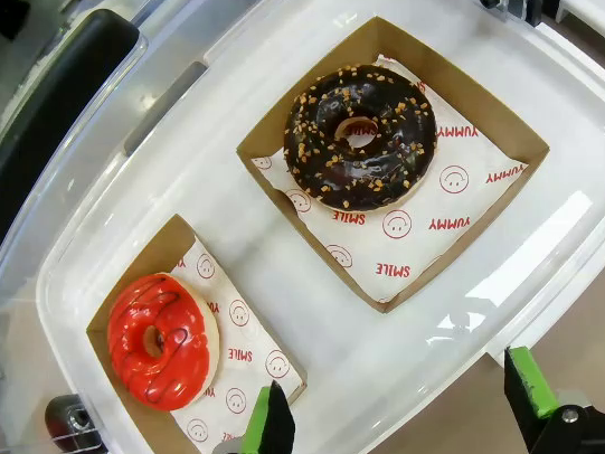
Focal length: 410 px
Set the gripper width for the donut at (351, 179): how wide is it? around 3.5 inches
